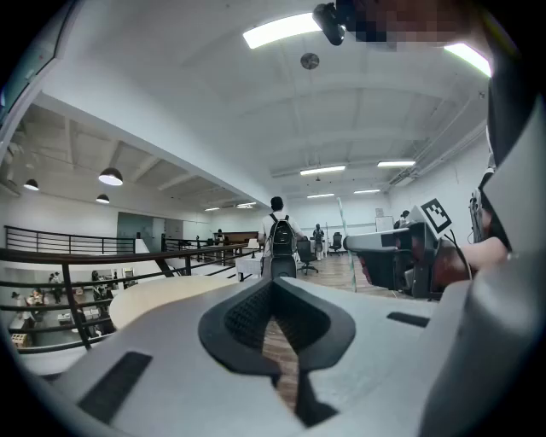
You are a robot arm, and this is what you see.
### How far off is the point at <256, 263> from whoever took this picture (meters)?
2.02

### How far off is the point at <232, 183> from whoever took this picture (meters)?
2.36

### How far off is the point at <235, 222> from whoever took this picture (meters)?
6.63

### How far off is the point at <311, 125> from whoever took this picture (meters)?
2.61

